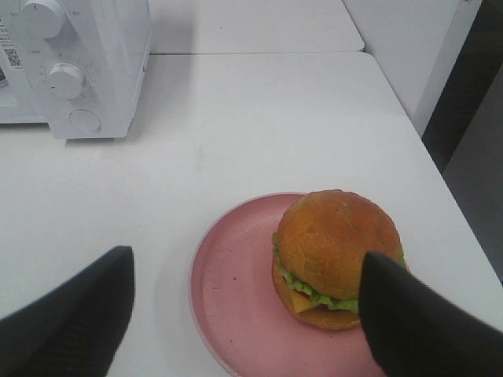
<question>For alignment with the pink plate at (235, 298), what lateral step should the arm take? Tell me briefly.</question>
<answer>About 1.2 cm left.</answer>
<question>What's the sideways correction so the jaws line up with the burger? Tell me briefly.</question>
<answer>Best guess: 6.6 cm right.</answer>
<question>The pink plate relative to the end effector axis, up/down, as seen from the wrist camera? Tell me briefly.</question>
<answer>Offset is 16.9 cm down.</answer>
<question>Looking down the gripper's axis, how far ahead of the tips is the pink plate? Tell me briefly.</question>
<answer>Around 20.2 cm forward.</answer>
